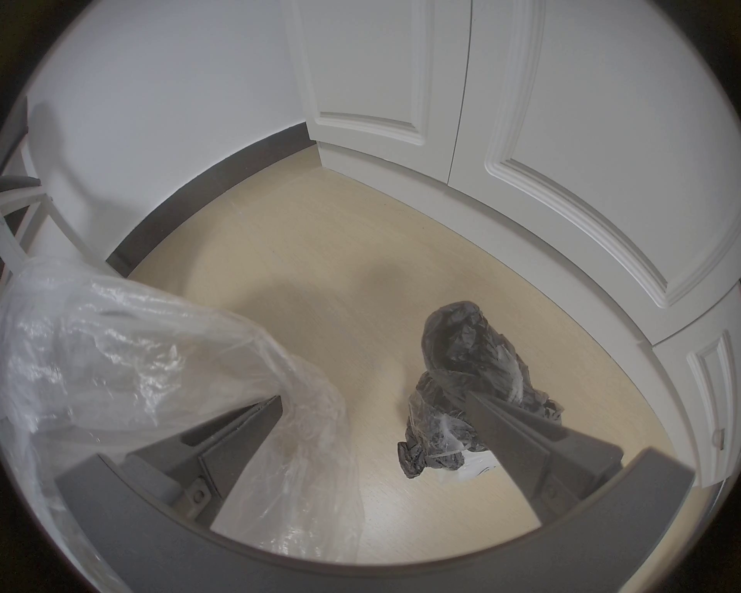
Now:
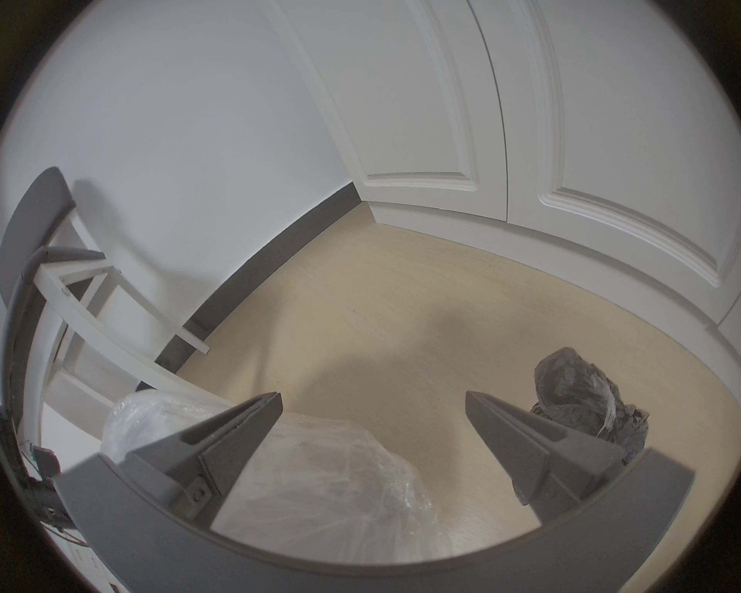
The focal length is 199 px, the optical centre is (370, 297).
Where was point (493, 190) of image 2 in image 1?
[440, 149]
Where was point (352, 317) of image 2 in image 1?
[271, 257]
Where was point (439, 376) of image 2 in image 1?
[344, 327]
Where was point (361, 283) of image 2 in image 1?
[288, 225]
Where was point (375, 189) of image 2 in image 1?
[325, 129]
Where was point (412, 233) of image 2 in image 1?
[355, 183]
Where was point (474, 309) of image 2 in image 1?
[395, 266]
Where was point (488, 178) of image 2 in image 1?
[437, 135]
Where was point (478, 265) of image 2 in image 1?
[411, 225]
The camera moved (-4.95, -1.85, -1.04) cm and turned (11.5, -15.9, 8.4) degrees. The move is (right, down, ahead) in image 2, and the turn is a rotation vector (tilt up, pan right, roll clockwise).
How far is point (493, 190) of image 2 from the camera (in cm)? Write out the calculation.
Same point in image 1: (440, 149)
Lens distortion: too large to triangulate
Depth by eye ≈ 25.4 cm
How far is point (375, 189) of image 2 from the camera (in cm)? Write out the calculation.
Same point in image 1: (325, 129)
Lens distortion: too large to triangulate
Depth by eye ≈ 46.6 cm
